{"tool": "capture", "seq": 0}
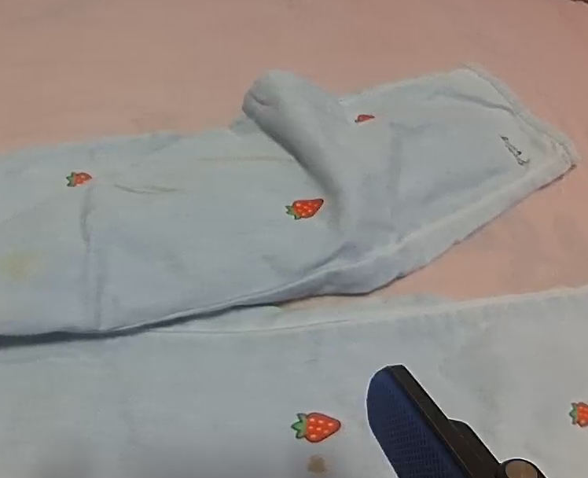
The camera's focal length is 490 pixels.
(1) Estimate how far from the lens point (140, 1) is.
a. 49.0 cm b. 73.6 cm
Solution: a.
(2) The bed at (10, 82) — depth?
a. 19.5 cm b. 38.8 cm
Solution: b.
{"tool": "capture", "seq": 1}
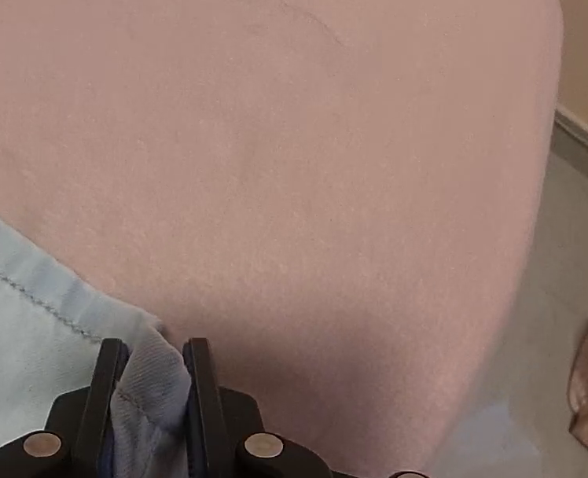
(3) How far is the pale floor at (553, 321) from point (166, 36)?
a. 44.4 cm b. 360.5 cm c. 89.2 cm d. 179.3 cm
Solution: c.
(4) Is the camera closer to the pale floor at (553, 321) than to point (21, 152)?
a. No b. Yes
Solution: a.
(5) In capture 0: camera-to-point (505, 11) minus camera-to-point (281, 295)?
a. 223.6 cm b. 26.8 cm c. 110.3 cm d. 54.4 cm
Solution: b.
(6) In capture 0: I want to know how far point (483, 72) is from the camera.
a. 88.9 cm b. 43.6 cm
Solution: b.
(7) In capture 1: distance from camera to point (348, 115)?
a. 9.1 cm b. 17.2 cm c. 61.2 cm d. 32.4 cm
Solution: b.
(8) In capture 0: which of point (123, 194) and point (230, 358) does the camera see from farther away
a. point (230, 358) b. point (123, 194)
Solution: b.
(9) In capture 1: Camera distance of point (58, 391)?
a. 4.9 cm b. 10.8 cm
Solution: b.
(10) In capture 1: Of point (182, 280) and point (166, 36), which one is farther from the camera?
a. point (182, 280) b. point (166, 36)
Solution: b.
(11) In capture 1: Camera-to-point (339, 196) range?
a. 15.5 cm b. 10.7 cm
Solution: a.
